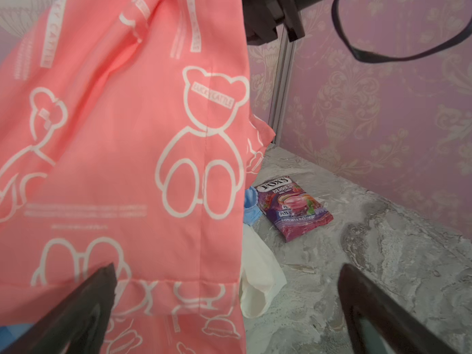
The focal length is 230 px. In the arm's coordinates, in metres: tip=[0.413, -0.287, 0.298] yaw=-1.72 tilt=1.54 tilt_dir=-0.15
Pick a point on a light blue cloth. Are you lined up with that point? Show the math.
Light blue cloth: at (253, 212)
Where the gripper would land if lowered straight down: (222, 304)
Gap right in the image ≈ 0.070 m
Gap up in the image ≈ 0.285 m
Image right, in the arm's axes = (cos(yaw), sin(yaw)) = (cos(-1.72), sin(-1.72)) = (-0.149, -0.989)
Image up, in the arm's axes = (-sin(yaw), cos(yaw)) = (0.989, -0.149)
Move = gap right × image right + gap up × image up = 0.070 × (-0.149, -0.989) + 0.285 × (0.989, -0.149) = (0.271, -0.112) m
Goal = tip + move = (0.413, -0.287) + (0.271, -0.112) = (0.684, -0.399) m
Distance to move = √(0.271² + (-0.112)²) = 0.293 m
Lined up (within 0.02 m)? 0.293 ≥ 0.02, so no
